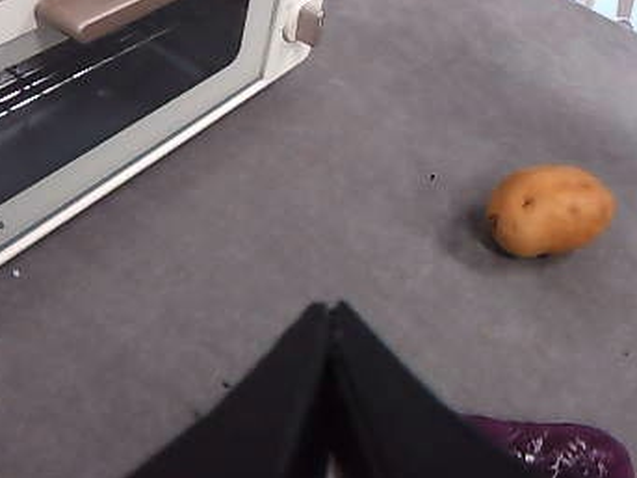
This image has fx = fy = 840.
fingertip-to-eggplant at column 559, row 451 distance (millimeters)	363
